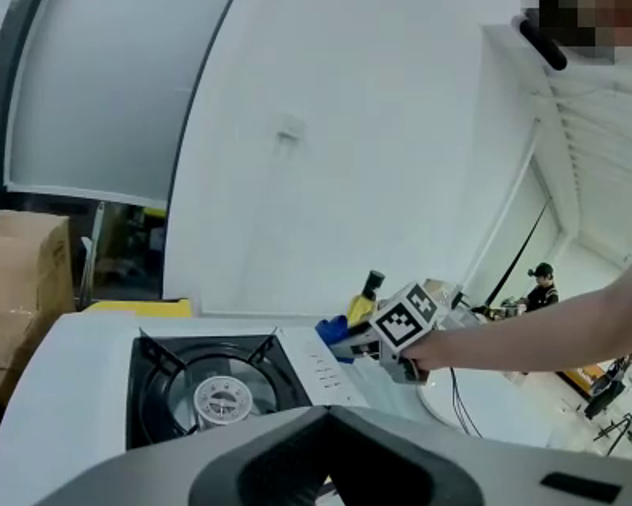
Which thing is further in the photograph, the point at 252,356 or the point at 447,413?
the point at 447,413

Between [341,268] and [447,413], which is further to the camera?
[341,268]

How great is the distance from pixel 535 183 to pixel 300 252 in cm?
306.2

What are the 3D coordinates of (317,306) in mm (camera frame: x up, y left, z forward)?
(-305, -8, 1351)

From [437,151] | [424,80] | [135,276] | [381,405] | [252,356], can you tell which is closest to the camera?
[252,356]

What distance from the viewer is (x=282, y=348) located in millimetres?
349

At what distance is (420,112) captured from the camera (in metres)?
1.111

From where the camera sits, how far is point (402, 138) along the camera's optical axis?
1135 millimetres

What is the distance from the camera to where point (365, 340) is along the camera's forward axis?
14.36 inches

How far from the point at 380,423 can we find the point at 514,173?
8.219ft

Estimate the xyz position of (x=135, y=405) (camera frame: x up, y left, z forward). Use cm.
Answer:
(-14.9, 19.0, 18.4)

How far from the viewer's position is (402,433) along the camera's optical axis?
0.229 ft

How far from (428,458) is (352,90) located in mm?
1175

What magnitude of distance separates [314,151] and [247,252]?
514 millimetres

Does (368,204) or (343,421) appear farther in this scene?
(368,204)

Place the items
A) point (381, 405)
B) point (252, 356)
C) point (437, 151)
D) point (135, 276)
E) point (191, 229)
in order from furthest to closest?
point (135, 276), point (437, 151), point (191, 229), point (381, 405), point (252, 356)

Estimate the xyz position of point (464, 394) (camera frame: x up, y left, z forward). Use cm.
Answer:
(-34.4, -37.4, 47.4)

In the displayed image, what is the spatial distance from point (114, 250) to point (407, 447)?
6.719ft

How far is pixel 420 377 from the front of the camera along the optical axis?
348mm

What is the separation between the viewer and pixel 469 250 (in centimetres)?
187.5

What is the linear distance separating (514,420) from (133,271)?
2312mm

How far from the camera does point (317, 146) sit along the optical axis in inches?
39.02

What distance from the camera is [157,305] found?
2.370 feet
